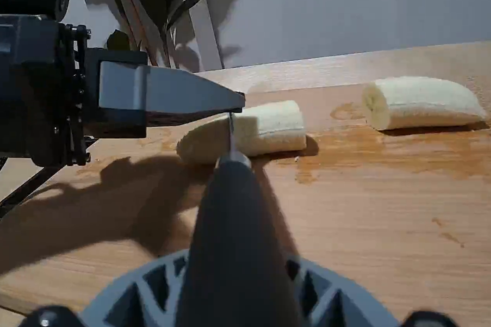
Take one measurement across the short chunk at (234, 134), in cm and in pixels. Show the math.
Real size ≈ 8.6 cm
Edge pixels: (178, 143), (304, 123)
Size in the image = √((304 - 178)² + (143 - 123)²) = 128 px
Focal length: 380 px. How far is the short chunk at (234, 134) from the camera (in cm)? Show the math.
Depth = focal length · real size / size in the image = 380 · 8.6 / 128 = 25.5 cm
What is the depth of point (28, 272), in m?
0.20
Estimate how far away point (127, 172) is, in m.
0.28
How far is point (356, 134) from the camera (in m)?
0.25
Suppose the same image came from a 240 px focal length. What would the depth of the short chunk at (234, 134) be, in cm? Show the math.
Depth = focal length · real size / size in the image = 240 · 8.6 / 128 = 16.1 cm
